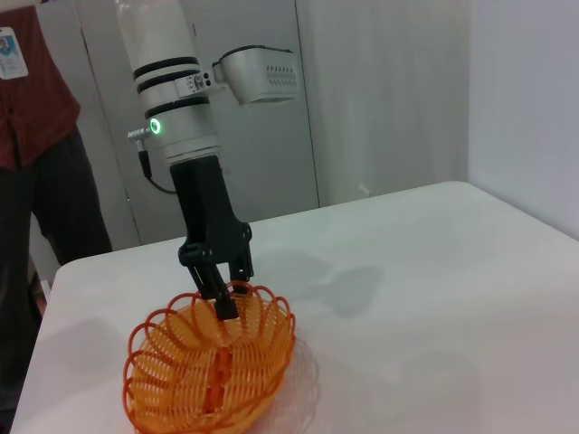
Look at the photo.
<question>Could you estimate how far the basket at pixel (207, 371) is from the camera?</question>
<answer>It's 43.8 cm away.</answer>
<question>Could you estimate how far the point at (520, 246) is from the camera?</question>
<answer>It's 63.7 cm away.</answer>
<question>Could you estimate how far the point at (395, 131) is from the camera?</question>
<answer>It's 136.8 cm away.</answer>
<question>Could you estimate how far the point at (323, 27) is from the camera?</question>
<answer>It's 157.7 cm away.</answer>
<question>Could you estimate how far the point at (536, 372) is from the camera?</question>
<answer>It's 44.6 cm away.</answer>
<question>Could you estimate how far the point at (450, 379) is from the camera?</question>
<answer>It's 44.8 cm away.</answer>
